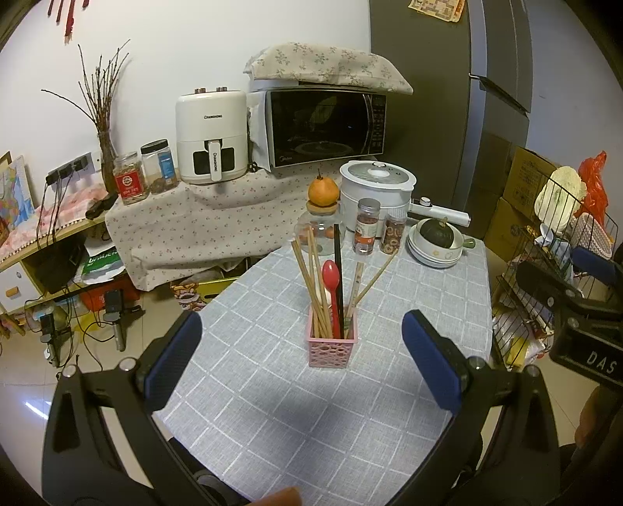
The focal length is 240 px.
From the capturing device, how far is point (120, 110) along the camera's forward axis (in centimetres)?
60.1

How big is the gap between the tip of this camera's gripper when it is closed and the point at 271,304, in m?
0.397

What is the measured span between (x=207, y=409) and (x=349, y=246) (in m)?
0.546

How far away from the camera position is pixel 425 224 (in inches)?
23.33

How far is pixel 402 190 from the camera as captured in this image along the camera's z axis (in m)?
0.585

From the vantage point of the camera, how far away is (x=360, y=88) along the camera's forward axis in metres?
0.664

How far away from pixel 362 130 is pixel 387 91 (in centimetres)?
18.3

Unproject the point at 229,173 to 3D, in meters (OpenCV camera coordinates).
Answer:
(-0.225, -0.227, 0.706)

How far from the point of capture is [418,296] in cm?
51.5

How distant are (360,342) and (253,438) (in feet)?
0.880

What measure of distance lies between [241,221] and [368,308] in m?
0.507

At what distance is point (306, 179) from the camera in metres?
0.819

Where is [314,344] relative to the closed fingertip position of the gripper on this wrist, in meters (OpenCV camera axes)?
(0.020, 0.118, 0.216)

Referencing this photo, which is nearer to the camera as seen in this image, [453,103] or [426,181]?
[453,103]

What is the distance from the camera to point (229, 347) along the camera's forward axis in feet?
1.379

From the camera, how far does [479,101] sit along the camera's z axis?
533mm

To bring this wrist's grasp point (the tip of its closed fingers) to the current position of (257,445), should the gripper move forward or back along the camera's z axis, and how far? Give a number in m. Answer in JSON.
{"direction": "forward", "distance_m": 0.139}

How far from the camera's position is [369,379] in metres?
0.365

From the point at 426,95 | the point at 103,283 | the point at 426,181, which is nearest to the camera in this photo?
the point at 103,283

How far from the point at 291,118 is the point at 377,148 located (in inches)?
14.68

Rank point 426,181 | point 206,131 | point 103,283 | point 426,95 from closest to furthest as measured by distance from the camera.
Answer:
point 206,131 < point 103,283 < point 426,95 < point 426,181

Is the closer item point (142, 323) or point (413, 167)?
point (142, 323)

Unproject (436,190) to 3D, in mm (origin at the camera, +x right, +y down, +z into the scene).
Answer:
(558, -225, 856)

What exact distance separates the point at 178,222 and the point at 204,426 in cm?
59.2

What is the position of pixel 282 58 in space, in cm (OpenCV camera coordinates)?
(-5.1, -49.8, 49.1)

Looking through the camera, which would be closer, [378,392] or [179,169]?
[378,392]

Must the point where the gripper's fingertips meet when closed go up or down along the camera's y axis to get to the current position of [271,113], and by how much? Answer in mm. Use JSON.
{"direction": "up", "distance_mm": 411}
